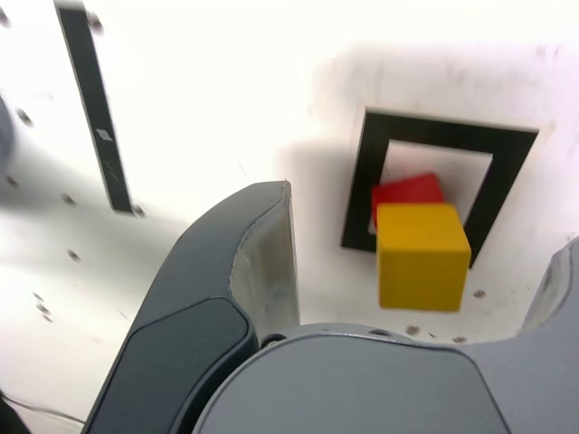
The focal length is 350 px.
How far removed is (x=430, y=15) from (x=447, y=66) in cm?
2.7

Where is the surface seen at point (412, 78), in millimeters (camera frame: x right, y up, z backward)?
(69, 77, -195)

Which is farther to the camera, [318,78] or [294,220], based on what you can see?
[294,220]

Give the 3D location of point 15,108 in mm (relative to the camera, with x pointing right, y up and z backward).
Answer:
(-196, 79, -254)

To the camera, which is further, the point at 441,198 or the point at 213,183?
the point at 213,183

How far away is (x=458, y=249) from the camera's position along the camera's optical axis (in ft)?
0.522

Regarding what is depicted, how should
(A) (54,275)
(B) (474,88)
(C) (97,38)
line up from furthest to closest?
(A) (54,275)
(C) (97,38)
(B) (474,88)

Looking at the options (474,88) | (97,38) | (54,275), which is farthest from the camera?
(54,275)

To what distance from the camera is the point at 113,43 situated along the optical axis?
21.5cm

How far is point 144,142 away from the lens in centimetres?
25.0

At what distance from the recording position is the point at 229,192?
25.9 cm

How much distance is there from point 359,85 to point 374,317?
195mm

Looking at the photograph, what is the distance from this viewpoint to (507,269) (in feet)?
0.826

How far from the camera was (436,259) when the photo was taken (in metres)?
0.163

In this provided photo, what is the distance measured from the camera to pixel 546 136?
198 mm

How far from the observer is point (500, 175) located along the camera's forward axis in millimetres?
215

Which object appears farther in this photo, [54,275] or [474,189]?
[54,275]

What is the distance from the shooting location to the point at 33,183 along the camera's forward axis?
29.1 cm

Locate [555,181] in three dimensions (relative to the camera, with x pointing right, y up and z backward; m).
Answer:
(0.162, 0.022, -0.211)

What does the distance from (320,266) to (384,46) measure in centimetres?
16.3

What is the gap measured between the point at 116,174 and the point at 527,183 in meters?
0.284

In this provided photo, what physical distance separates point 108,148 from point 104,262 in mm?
125

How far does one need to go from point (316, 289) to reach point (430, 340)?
0.365ft
